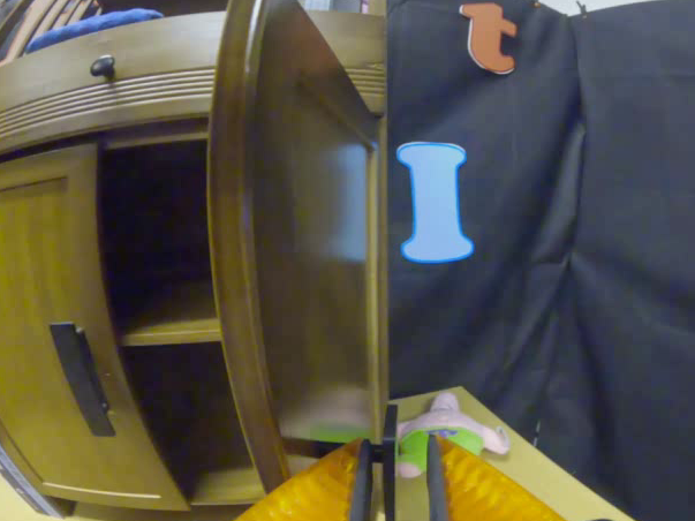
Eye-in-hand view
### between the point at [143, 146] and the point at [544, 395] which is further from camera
the point at [544, 395]

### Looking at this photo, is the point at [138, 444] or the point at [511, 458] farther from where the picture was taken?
the point at [511, 458]

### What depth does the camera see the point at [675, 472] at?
approx. 555 mm

